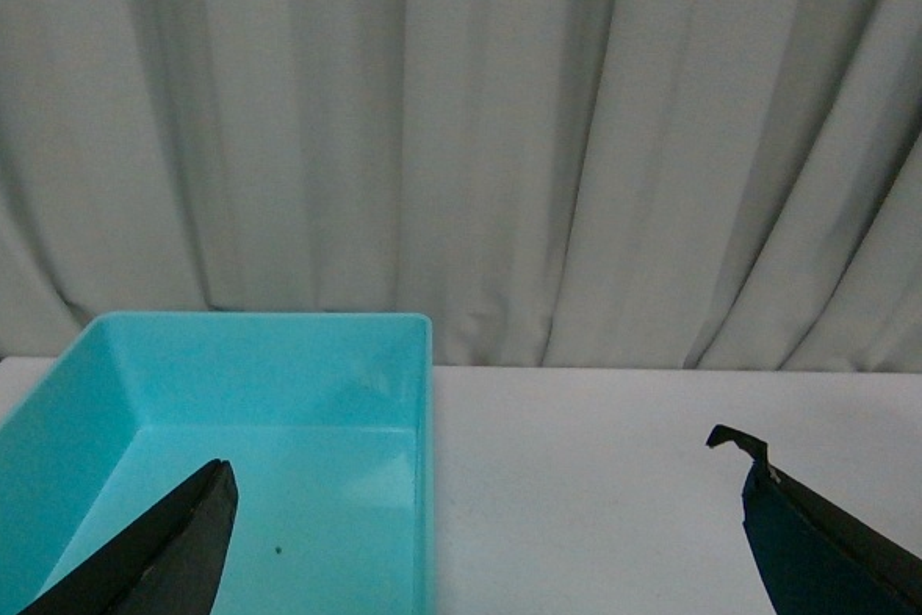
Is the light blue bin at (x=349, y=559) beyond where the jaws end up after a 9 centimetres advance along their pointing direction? yes
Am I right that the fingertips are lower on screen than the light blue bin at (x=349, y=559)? no
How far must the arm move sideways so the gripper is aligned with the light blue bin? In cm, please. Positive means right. -5.3
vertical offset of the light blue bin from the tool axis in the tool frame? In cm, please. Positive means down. 24.9
